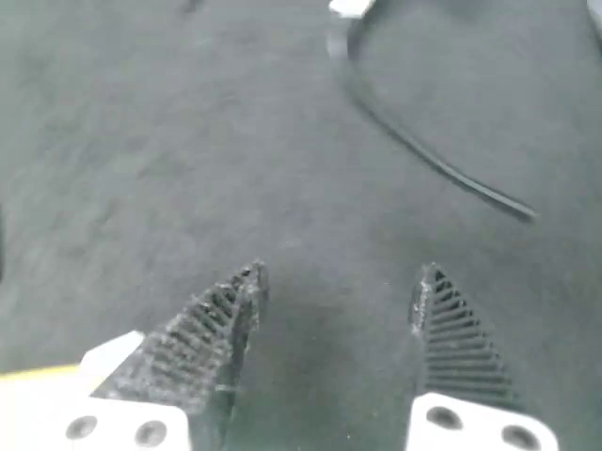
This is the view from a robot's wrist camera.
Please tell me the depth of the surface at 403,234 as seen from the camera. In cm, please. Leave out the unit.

19.7

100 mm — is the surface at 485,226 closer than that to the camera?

Nope.

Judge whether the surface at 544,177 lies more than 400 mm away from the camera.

Nope.

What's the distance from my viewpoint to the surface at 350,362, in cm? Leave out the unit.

20.3

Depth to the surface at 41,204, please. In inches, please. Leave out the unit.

8.0

